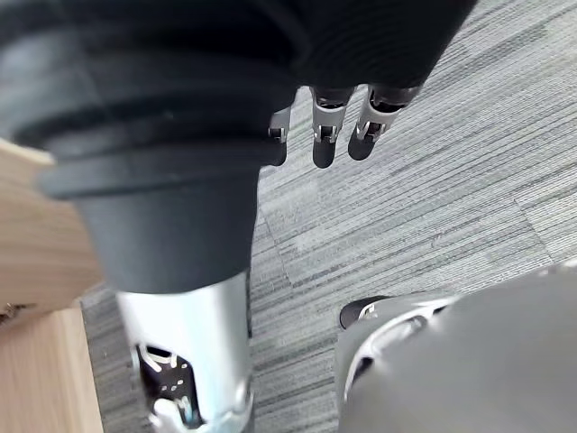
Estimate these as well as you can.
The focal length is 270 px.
Input: What's the extra depth of the spot at column 346, row 101 beyond the spot at column 148, row 322? Use a full sentence.
Output: From the viewpoint, the spot at column 346, row 101 is farther than the spot at column 148, row 322 by approximately 68 mm.
Input: Is the spot at column 317, row 342 set back farther from the camera than the spot at column 363, row 32?
Output: yes
Input: The spot at column 282, row 224 from the spot at column 363, row 32, distance? Use a full sentence.
Output: The spot at column 282, row 224 and the spot at column 363, row 32 sit about 591 mm from each other.
Input: Distance of the spot at column 282, row 224 from the lens? Use a full sentence.
Output: The camera sees the spot at column 282, row 224 at a depth of 647 mm.
Input: What's the camera depth reading for the spot at column 74, row 281? Use a full sentence.
Output: Looking through the camera, the spot at column 74, row 281 is about 666 mm away.
Input: How far into the scene is the spot at column 498, row 106, counting from the camera? Use a full sentence.
Output: The spot at column 498, row 106 is at a depth of 533 mm.
Input: Distance between the spot at column 148, row 322 and the spot at column 74, row 281 please
Use a full sentence.
Output: The spot at column 74, row 281 lies at a distance from the spot at column 148, row 322 of about 774 mm.
